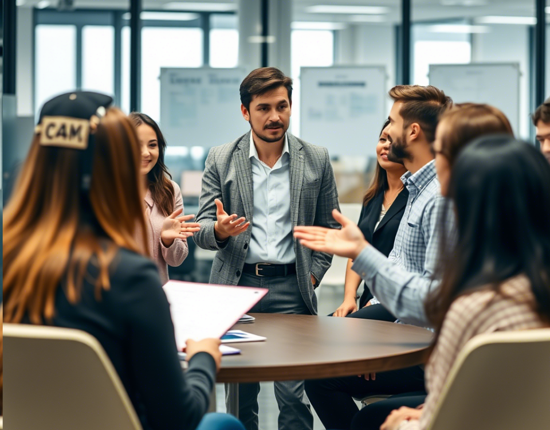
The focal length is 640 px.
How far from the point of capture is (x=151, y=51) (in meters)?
6.00

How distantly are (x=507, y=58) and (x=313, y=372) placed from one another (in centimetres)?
778

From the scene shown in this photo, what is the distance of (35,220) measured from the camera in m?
1.05

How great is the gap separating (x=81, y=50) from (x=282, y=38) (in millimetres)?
2038

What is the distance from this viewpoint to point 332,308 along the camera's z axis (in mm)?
5160

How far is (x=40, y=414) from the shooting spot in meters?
1.14

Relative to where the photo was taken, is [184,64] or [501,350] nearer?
[501,350]

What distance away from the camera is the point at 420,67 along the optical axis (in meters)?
6.19

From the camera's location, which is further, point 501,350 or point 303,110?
point 303,110

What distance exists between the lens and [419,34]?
308 inches

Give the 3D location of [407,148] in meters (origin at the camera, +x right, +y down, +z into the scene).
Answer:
(0.45, -0.22, 2.15)

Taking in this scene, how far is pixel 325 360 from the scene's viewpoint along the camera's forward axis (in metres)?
1.41

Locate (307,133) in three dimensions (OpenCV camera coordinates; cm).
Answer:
(29, -72, 564)

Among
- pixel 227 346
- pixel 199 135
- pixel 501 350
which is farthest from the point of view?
pixel 199 135

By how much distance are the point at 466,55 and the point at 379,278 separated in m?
7.34

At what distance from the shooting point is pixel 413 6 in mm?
7969

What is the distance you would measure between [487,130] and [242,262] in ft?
4.93

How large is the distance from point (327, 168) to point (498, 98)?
3.39m

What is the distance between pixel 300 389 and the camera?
2.67m

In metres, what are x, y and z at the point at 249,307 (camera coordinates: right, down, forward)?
(-0.06, 0.21, 1.47)

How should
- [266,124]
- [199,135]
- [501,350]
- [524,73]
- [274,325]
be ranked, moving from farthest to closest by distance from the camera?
[524,73] > [199,135] > [266,124] > [274,325] > [501,350]

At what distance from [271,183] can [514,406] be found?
1.76m

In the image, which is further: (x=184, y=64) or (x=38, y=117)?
(x=184, y=64)
